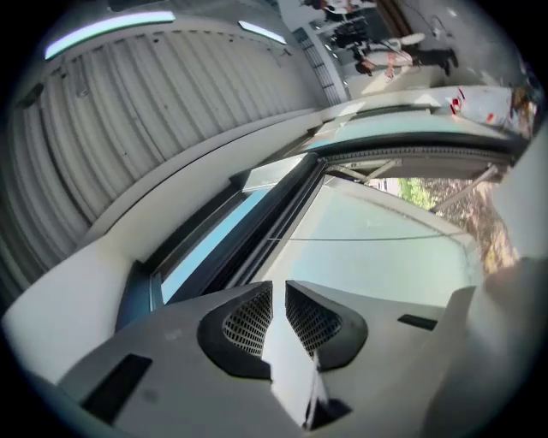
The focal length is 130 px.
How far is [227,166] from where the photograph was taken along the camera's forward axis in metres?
0.965

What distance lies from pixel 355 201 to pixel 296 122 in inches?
71.09

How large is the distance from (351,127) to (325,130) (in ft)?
1.900

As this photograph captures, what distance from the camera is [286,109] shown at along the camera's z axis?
188.9 cm

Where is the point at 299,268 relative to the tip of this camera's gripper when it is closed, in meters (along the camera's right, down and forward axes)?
(0.049, 0.071, 0.199)

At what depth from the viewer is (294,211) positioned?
13.38 inches

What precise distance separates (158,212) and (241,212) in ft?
1.763

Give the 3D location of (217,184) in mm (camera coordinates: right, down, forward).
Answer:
(-453, -263, 921)

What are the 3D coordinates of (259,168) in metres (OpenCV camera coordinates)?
(-0.096, -0.295, 0.722)

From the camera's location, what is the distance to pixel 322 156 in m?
0.469

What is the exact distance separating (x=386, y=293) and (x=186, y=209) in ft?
3.478

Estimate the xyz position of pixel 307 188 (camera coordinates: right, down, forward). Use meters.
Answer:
(0.095, -0.091, 0.379)

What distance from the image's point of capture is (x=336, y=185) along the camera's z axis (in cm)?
49.0

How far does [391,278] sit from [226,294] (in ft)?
1.283

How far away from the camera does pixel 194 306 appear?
5.9cm

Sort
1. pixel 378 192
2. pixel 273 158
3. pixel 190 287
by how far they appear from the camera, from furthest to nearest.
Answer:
pixel 273 158
pixel 378 192
pixel 190 287

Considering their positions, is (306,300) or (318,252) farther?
(318,252)

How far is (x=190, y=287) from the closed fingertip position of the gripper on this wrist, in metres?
0.194

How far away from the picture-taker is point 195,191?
80.8cm

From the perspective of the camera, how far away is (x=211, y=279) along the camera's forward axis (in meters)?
0.201

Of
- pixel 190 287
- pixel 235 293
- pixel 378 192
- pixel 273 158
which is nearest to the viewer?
pixel 235 293

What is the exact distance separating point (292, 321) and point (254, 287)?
1.94 inches

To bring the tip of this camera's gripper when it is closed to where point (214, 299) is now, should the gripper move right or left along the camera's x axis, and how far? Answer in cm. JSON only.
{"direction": "left", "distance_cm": 4.7}

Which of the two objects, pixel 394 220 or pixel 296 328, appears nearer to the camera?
pixel 296 328

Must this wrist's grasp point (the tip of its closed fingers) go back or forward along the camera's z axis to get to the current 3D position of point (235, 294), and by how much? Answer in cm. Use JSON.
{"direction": "back", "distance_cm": 3.1}

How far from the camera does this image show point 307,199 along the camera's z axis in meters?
0.401

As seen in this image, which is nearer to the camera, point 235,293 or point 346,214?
point 235,293
